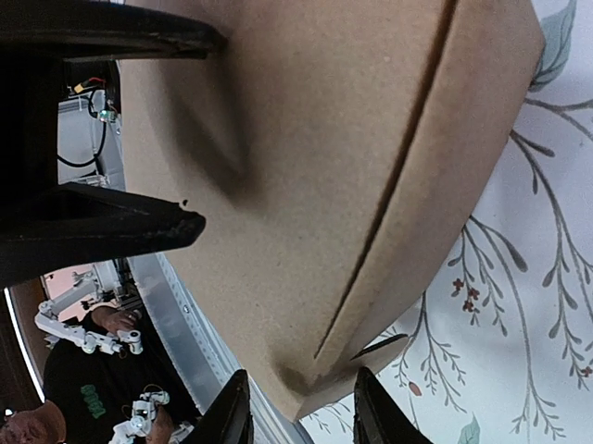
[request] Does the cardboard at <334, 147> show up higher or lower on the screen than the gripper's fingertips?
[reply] Higher.
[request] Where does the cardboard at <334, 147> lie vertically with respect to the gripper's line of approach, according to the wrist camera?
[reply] 7.6 cm up.
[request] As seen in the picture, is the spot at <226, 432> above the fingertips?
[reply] No.
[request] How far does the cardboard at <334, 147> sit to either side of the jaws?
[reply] 0.5 cm right.
